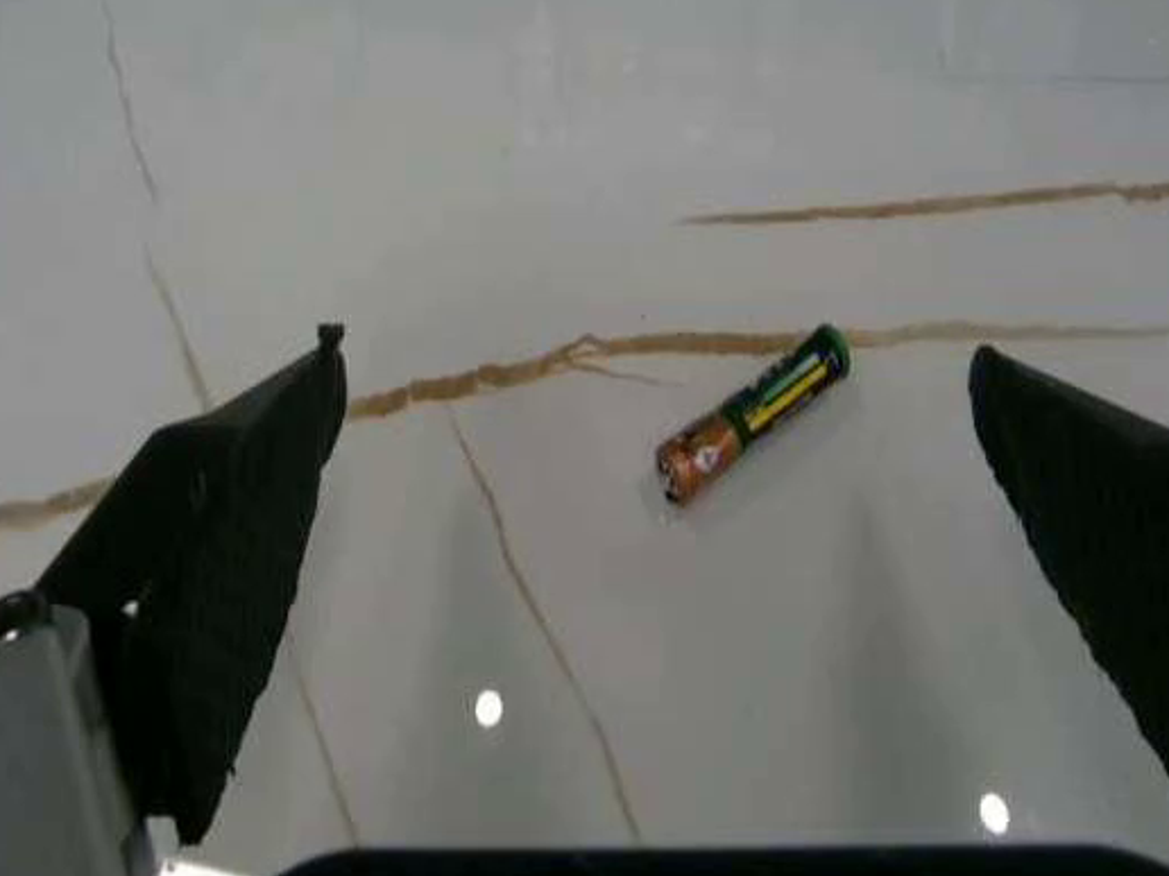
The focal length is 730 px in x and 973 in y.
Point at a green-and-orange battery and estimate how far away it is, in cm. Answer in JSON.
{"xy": [748, 415], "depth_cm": 14.1}
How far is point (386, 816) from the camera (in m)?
0.114
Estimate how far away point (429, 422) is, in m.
0.148
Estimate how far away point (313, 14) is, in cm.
21.4
